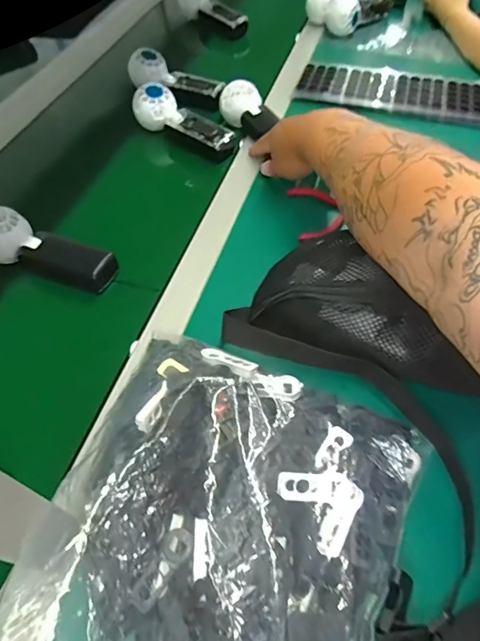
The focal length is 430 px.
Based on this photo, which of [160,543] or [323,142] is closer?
[160,543]

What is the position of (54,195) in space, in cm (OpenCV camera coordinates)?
(-47.5, -31.8, 111.5)

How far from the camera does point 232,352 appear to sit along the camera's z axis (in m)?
0.414

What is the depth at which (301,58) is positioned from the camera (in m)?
0.799

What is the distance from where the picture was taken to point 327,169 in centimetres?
40.8

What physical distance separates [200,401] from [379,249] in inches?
7.35

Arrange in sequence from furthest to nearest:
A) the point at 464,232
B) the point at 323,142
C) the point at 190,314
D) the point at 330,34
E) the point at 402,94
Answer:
the point at 330,34
the point at 402,94
the point at 190,314
the point at 323,142
the point at 464,232

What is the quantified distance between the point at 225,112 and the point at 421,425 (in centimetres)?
54.0

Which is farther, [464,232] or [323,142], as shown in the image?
[323,142]

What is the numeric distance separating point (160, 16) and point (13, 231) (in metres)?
0.700

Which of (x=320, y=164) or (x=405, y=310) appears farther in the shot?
(x=320, y=164)

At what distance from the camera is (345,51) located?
890mm

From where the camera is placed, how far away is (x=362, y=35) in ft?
2.891

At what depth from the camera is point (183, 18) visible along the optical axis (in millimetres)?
923

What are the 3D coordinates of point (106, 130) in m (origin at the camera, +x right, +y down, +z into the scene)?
(-0.328, -0.466, 1.074)

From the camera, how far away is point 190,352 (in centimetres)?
40.7

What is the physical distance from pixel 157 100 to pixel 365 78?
35.6 centimetres

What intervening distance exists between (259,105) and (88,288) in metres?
0.397

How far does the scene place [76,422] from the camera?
1.599 ft

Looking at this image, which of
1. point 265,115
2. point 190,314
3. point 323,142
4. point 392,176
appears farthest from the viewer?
point 265,115

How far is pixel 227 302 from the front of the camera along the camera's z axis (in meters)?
0.474

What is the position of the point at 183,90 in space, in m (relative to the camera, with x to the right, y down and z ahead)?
(-0.094, -0.380, 0.721)

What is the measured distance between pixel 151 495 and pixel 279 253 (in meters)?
0.310
